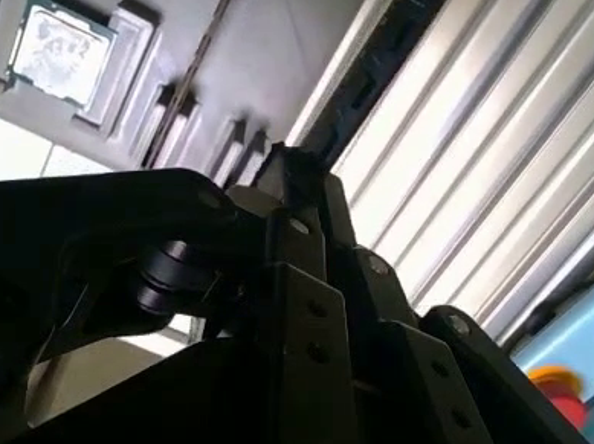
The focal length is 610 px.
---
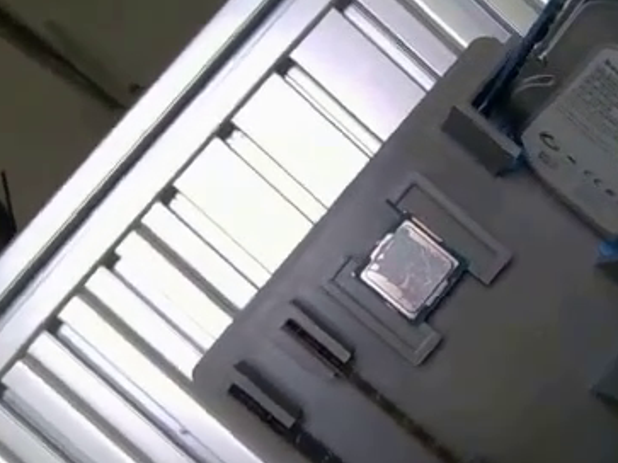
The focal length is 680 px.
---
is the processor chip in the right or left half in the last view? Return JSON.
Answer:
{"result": "right"}
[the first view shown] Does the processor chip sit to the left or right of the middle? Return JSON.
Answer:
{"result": "left"}
